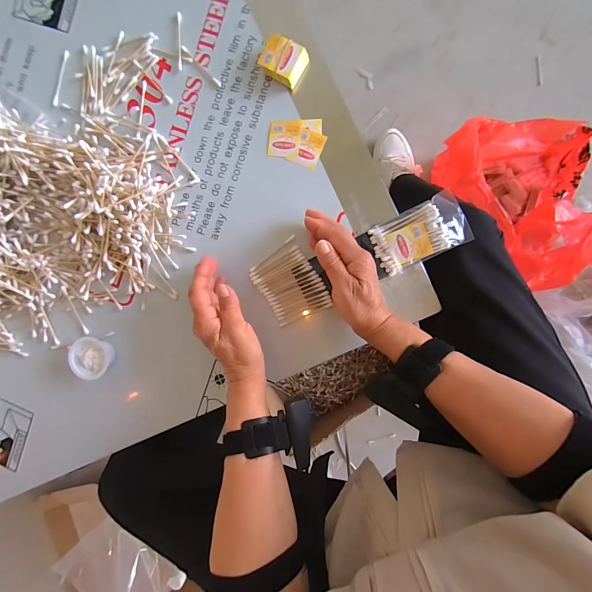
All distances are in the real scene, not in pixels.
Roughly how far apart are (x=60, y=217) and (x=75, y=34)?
24.8 cm

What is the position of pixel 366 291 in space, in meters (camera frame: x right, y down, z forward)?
(0.070, -0.004, 0.312)

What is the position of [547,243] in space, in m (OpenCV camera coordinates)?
(0.527, -0.109, 0.659)

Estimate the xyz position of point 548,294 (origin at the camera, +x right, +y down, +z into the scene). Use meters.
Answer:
(0.502, -0.003, 0.626)

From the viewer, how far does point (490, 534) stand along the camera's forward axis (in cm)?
20.5

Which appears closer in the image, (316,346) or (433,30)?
(316,346)

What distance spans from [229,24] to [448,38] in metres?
0.713

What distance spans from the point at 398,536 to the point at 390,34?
103.6 cm

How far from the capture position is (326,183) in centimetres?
39.2

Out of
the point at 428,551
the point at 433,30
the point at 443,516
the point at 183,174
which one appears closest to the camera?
the point at 428,551

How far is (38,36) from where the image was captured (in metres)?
0.426

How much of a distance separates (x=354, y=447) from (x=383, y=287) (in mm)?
627

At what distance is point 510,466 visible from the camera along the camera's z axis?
0.250 meters

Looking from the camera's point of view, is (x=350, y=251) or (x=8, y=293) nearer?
(x=350, y=251)

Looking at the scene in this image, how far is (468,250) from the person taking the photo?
362 millimetres

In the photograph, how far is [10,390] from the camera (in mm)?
449

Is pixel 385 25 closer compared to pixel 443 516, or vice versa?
pixel 443 516

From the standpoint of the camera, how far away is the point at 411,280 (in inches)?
15.04

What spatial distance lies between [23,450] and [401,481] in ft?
1.688

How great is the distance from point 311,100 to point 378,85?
1.819 ft

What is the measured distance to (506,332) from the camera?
332 mm

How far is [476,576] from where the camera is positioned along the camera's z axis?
18.1cm

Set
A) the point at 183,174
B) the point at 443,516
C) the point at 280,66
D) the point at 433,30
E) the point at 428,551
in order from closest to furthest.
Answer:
the point at 428,551
the point at 443,516
the point at 280,66
the point at 183,174
the point at 433,30
